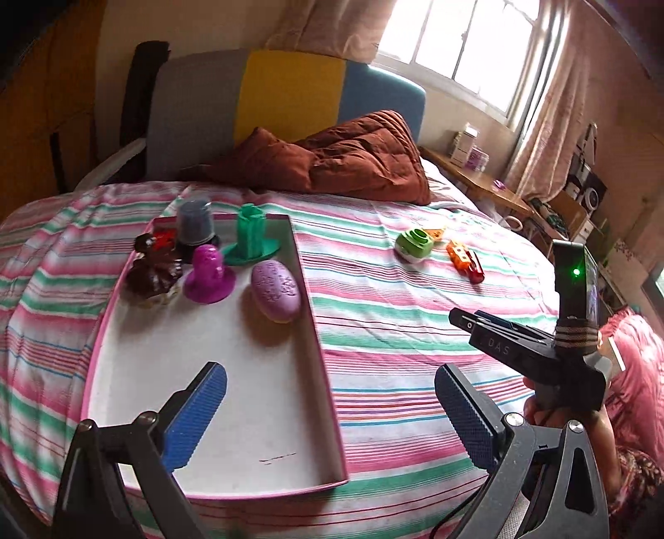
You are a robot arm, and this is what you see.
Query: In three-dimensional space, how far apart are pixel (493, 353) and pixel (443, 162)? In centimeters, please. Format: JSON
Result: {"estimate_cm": 118}
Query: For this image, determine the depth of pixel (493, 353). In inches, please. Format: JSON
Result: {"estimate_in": 6}
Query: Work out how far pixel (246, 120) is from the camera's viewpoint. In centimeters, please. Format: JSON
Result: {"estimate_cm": 75}
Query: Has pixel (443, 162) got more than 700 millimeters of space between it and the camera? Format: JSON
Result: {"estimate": true}
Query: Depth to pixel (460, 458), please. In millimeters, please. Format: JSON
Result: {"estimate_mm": 168}
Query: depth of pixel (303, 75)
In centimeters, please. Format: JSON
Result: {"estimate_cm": 69}
